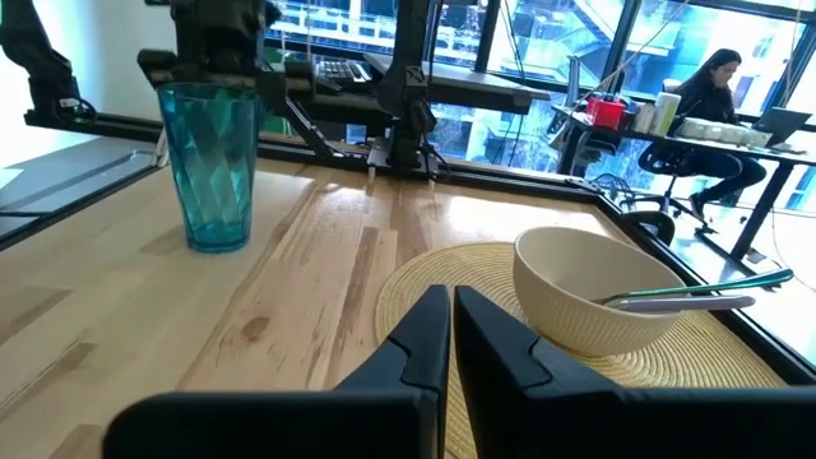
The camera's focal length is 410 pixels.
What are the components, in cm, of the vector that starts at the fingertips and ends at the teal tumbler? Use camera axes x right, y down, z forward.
(-18.7, -12.1, 24.6)

